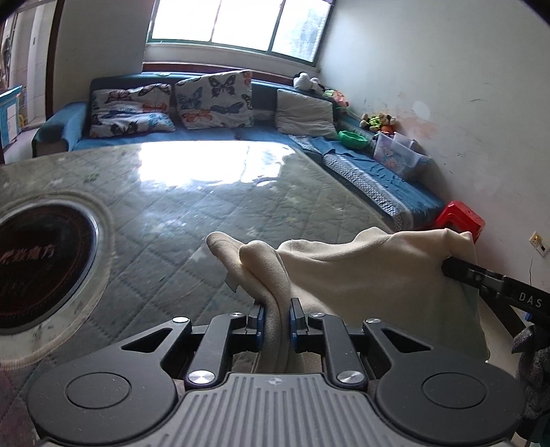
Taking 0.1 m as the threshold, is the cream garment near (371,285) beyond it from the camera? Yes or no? yes
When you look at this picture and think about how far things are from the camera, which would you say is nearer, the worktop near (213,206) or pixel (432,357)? pixel (432,357)
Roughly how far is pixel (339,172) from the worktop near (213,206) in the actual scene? 1.46 m
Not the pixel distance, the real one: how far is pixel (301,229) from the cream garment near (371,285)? 0.20 m
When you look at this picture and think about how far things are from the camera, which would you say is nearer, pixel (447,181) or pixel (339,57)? pixel (447,181)
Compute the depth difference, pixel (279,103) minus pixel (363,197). 0.44 m
